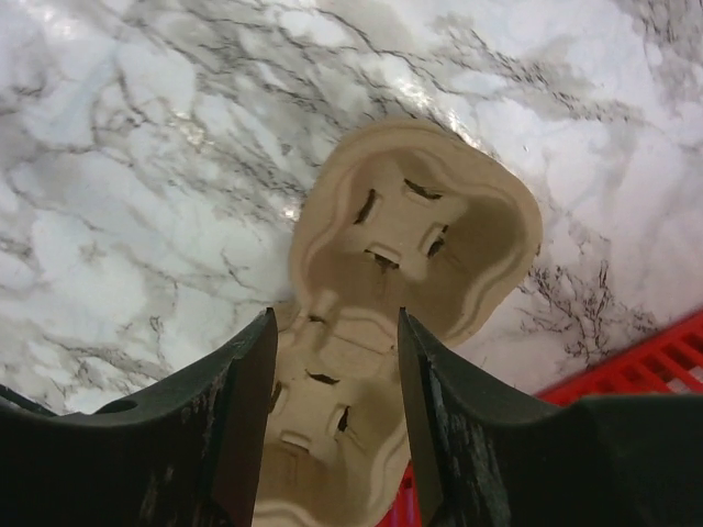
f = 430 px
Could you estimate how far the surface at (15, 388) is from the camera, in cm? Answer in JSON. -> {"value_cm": 31.7}
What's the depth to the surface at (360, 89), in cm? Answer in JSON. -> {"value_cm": 23.1}
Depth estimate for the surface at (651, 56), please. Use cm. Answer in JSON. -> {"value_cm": 22.6}
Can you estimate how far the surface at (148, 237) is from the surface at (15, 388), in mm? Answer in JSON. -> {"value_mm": 173}
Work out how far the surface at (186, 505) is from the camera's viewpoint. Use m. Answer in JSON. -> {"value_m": 0.069}
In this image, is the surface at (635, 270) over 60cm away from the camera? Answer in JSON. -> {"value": false}
